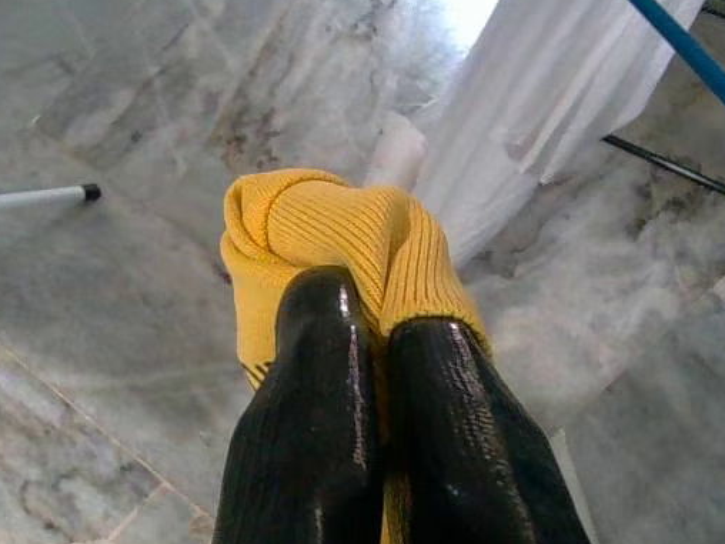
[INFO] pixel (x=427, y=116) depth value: 1.17 metres
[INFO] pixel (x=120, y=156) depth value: 1.00 metres
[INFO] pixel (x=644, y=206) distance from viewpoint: 1.12 metres
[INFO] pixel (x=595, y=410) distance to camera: 0.87 metres
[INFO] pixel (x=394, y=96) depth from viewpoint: 1.19 metres
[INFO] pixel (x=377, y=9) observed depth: 1.35 metres
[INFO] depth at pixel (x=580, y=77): 0.54 metres
